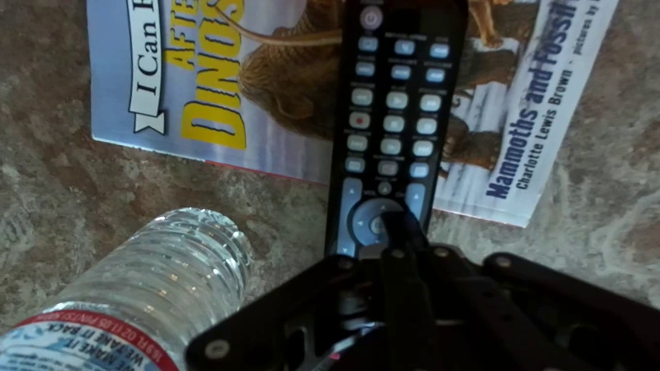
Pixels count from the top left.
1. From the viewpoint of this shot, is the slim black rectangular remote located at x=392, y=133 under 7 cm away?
no
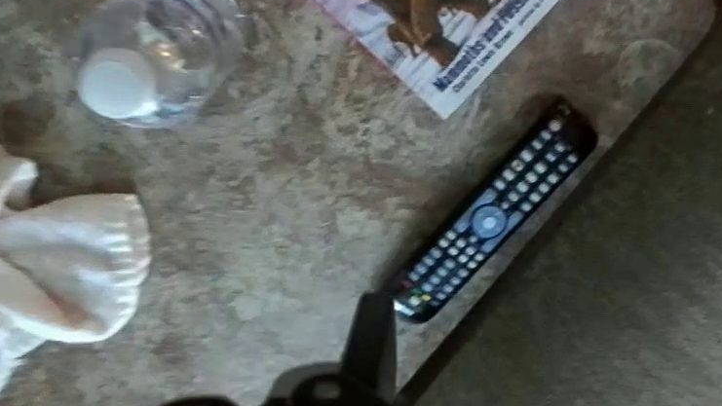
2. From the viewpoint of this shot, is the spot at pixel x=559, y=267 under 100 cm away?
yes
